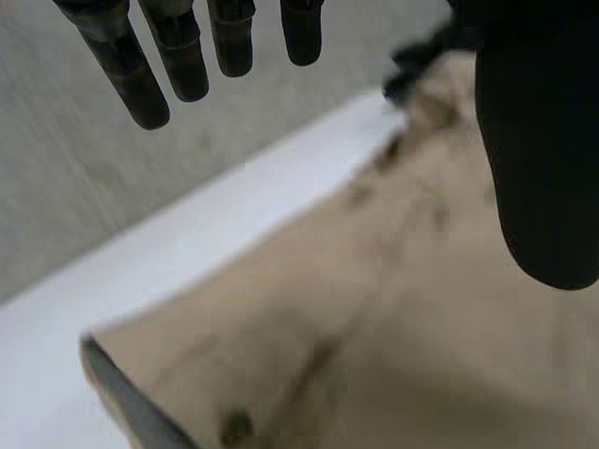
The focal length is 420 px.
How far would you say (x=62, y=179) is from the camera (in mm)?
646

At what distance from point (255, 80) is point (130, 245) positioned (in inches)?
15.44

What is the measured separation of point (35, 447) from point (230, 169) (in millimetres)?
572

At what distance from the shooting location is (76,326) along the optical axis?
0.450 m

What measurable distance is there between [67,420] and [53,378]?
76 mm

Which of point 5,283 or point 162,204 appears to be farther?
point 162,204

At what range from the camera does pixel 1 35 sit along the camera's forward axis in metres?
0.579

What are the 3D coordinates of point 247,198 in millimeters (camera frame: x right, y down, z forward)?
(-75, -37, 613)

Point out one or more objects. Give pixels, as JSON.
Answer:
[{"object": "tan cloth", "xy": [399, 364]}]

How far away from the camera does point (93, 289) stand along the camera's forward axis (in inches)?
20.87

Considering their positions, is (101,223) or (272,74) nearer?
(101,223)

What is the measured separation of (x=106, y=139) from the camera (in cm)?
67.2

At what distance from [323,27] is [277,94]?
0.619 feet

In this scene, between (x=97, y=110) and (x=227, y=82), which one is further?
(x=227, y=82)

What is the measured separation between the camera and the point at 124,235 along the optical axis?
0.707m

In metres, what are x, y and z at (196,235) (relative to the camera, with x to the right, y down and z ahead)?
(-0.136, 0.014, 0.560)

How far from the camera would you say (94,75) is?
65.0 centimetres

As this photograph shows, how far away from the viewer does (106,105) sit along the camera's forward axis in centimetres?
66.5
